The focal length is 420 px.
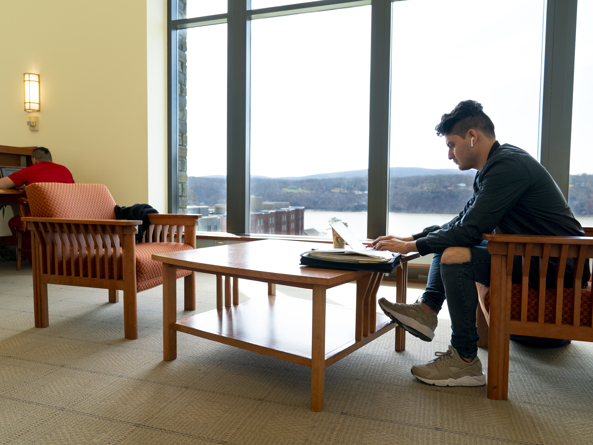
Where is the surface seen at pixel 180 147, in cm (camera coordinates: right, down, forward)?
(-130, -84, 469)

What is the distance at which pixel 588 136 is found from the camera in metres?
3.49

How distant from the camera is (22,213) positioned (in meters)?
3.99

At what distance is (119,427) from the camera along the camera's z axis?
53.4 inches

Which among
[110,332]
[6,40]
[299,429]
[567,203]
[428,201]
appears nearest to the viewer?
[299,429]

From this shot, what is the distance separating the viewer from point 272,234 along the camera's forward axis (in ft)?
14.5

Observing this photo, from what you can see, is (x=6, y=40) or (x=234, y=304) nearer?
(x=234, y=304)

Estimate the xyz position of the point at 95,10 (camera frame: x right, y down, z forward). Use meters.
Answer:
(-2.14, -2.26, 4.45)

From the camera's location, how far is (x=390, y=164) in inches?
156

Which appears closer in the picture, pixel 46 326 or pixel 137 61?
pixel 46 326

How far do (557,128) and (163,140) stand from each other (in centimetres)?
374

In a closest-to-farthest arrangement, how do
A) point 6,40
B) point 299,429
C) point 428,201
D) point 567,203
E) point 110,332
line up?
point 299,429, point 567,203, point 110,332, point 428,201, point 6,40

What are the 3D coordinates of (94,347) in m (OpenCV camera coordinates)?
(-1.01, 0.63, 2.08)

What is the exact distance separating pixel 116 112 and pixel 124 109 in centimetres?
11

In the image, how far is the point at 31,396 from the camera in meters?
1.55

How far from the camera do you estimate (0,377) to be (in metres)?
1.71

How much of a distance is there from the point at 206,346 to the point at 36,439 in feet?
3.01

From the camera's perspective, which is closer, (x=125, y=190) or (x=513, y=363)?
(x=513, y=363)

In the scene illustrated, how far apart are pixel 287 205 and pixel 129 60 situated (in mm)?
2246

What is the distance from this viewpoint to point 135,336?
7.30ft

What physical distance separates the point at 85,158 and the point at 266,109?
2.10 metres

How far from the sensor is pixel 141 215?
3.05 meters

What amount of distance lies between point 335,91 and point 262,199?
51.8 inches
